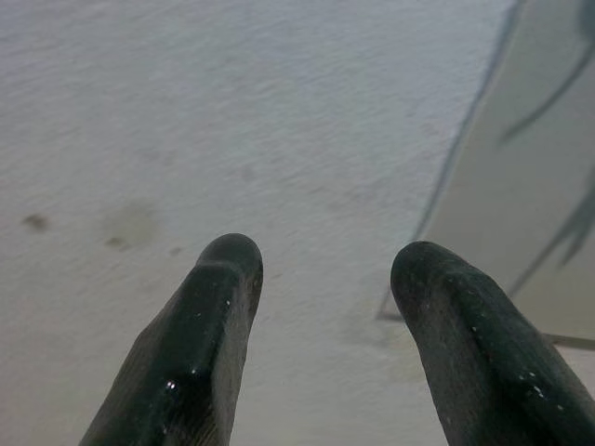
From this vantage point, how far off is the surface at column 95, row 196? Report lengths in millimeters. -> About 166 mm.
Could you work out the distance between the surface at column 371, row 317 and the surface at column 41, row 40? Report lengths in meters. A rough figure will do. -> Approximately 0.20 m.
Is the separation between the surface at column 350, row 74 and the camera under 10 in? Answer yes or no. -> Yes.
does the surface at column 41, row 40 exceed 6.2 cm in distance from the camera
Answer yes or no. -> Yes.
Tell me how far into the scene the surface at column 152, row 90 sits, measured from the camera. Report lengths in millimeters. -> It's 150 mm away.
